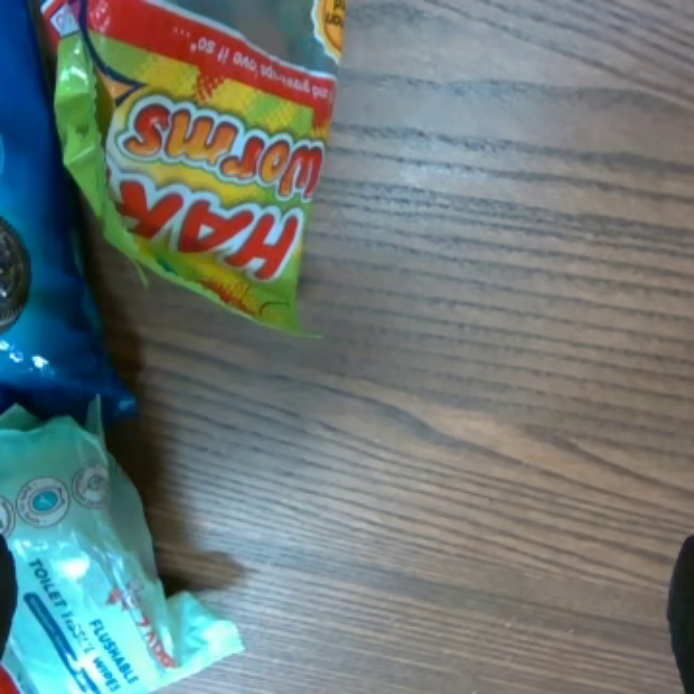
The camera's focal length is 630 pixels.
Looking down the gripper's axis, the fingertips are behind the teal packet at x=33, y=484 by 0.07 m.
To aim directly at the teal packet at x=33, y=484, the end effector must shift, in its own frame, down.
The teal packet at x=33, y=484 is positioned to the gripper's left.
